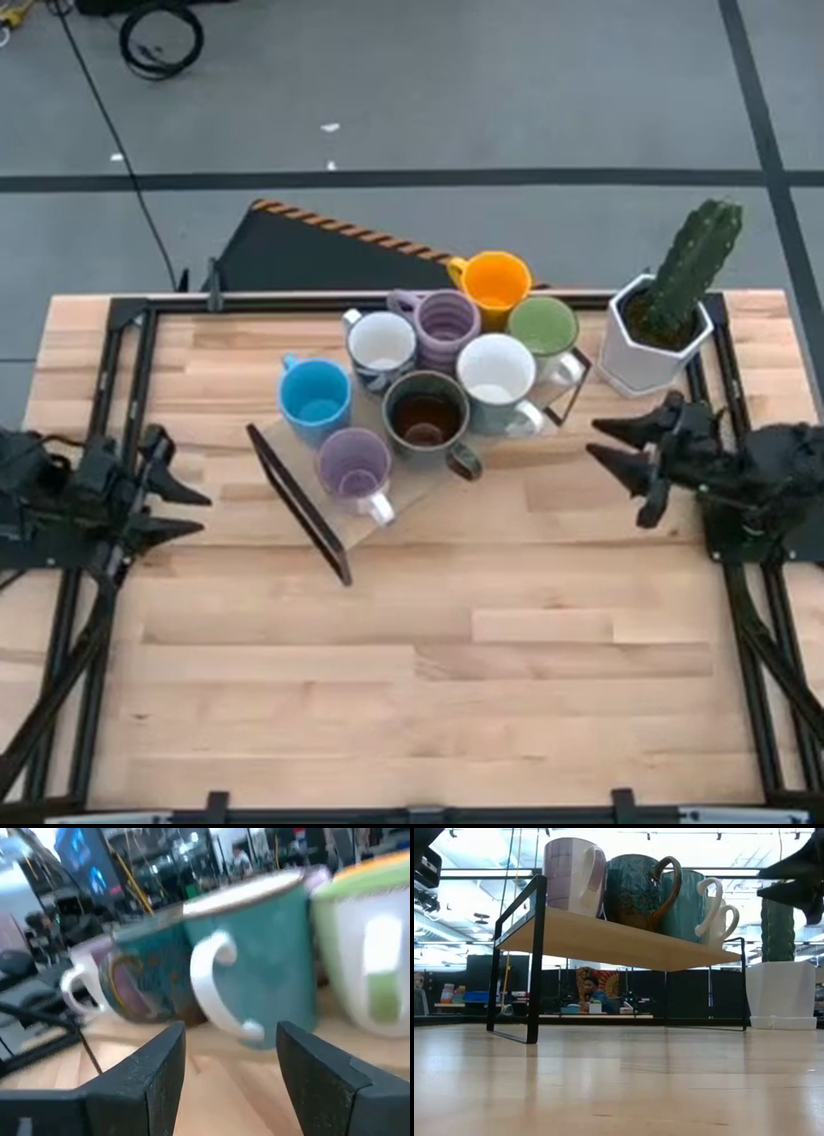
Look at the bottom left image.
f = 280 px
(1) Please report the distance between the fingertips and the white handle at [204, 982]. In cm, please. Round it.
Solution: 6
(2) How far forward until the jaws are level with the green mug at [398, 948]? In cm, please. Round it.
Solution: 4
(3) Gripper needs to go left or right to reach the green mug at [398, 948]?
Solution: right
